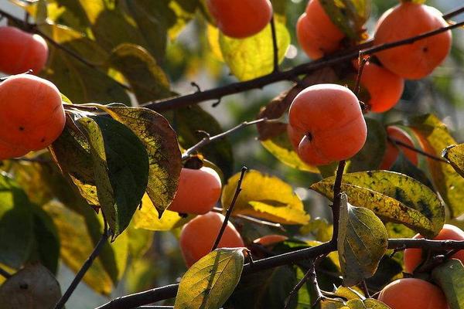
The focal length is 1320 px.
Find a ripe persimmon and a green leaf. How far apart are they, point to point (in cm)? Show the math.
Ripe persimmon: at (328, 123), depth ~ 102.3 cm
Green leaf: at (391, 198), depth ~ 109.2 cm
Gap across the image ~ 8.4 cm
Depth gap = 109.2 - 102.3 = 6.9 cm
Distance = sqrt(gap across the image**2 + depth gap**2) = sqrt(8.4**2 + 6.9**2) = 10.9 cm
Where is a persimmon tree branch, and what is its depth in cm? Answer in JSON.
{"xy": [230, 208], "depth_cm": 109.8}
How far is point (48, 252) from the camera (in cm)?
147.7
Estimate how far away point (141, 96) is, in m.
1.513
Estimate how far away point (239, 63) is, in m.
1.543
